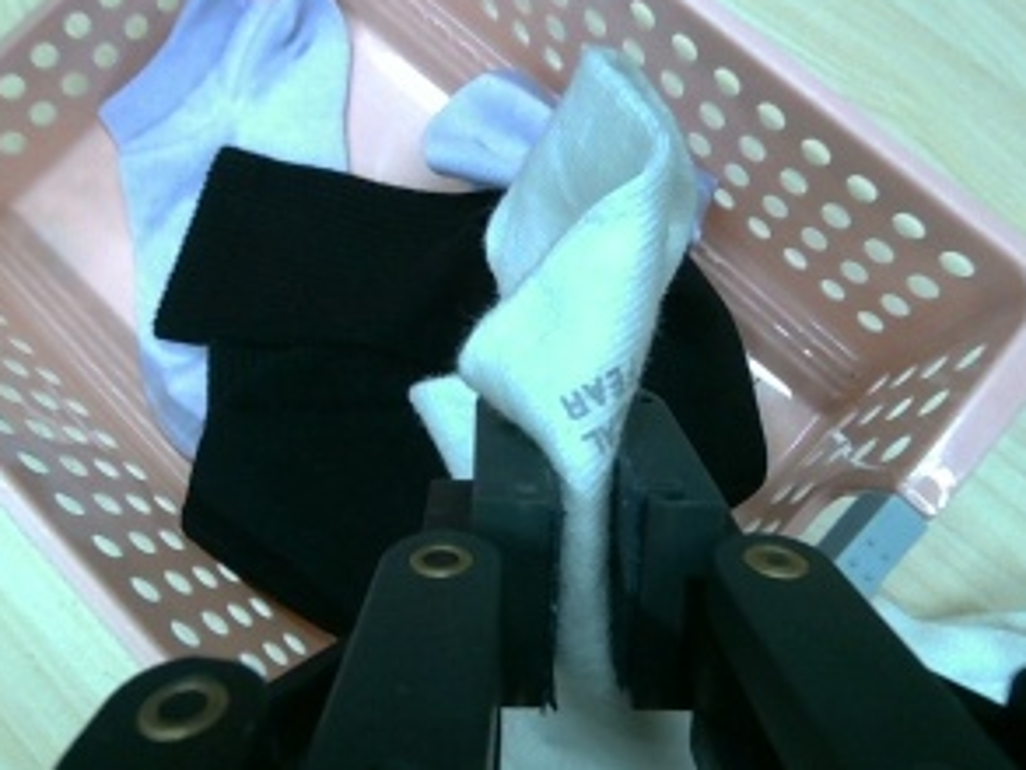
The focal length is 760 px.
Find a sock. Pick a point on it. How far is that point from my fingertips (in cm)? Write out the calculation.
Where the fingertips would meet: pixel (556, 439), depth ≈ 11.2 cm
Sock: pixel (330, 285), depth ≈ 24.6 cm
Ahead = object depth - fingertip depth = 24.6 - 11.2 = 13.4 cm
Right of the fingertips ≈ -6.2 cm
Down from the fingertips ≈ -4.2 cm
Straight-line distance = √(ahead² + right² + down²) = √(13.4² + (-6.2)² + (-4.2)²) = 15.4 cm
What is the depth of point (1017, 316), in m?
0.176
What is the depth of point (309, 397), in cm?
23.1
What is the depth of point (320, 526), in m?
0.226
